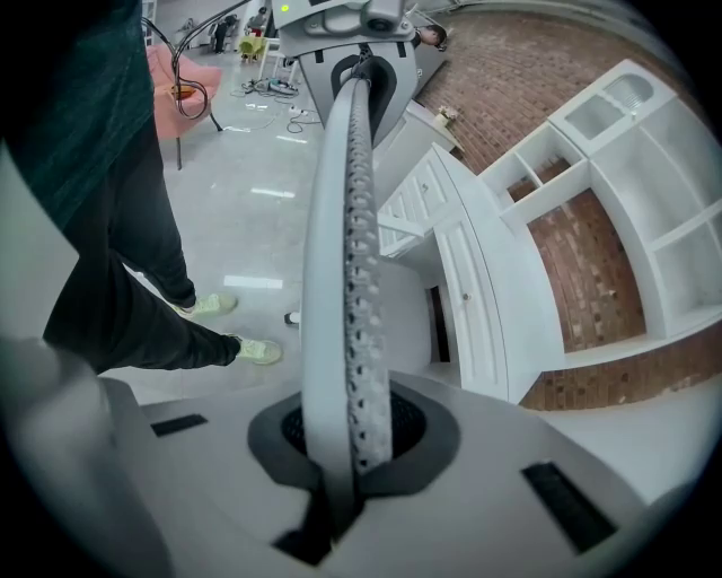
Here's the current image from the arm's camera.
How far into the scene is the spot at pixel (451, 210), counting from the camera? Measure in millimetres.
Estimated at 532 millimetres.
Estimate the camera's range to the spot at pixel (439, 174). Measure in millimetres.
The depth is 586 millimetres.
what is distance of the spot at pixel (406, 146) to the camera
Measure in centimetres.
107.4 centimetres or so.
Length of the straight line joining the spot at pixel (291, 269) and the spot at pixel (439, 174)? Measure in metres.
That's roughly 0.863 metres.
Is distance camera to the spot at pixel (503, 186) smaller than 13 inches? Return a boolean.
False
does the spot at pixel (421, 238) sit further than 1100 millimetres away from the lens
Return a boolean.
False
